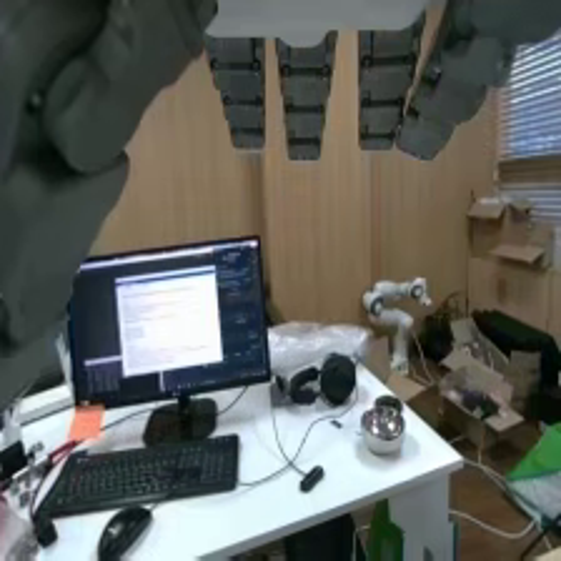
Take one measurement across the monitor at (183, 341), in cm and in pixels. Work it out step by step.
Actual span ≈ 55.2 cm
Opposite edges: (70, 352), (267, 334)
Apparent span = √((267 − 70)² + (352 − 334)²) = 198 px
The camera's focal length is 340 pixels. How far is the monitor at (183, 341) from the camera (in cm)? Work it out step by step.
Distance = focal length × actual span ÷ apparent span = 340 × 55.2 ÷ 198 = 94.8 cm
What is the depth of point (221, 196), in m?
2.699
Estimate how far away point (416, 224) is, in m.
3.230
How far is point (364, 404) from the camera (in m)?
1.043
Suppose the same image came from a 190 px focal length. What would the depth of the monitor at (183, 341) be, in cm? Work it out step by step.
Distance = focal length × actual span ÷ apparent span = 190 × 55.2 ÷ 198 = 53.0 cm
